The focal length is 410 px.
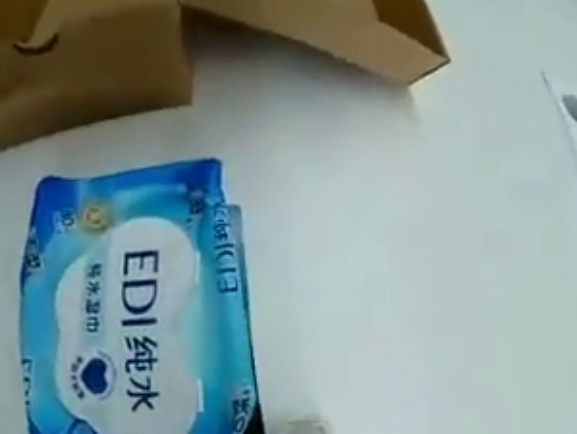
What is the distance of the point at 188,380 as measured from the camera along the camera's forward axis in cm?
16.5

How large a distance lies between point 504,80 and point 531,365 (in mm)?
233

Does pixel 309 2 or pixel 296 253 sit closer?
pixel 309 2

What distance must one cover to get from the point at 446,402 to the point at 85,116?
285mm

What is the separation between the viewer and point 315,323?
0.210 meters

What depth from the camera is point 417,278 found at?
0.224 metres

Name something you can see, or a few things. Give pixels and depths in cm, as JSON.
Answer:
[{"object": "blue wipes pack", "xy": [134, 350], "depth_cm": 16.8}]

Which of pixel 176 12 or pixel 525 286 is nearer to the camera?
pixel 176 12

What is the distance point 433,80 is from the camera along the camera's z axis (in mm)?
288

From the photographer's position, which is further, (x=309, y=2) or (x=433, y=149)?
(x=433, y=149)

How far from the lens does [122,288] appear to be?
17.9 cm

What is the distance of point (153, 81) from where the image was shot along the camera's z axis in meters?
0.231

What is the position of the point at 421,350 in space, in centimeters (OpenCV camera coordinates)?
(7.4, 7.2, 20.8)

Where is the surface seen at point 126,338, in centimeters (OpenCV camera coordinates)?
(-7.5, 5.1, 17.0)

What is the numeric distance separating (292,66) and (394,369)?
8.36 inches

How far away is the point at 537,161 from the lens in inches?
10.64

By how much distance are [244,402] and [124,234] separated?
0.100 metres

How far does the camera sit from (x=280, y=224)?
0.230 metres
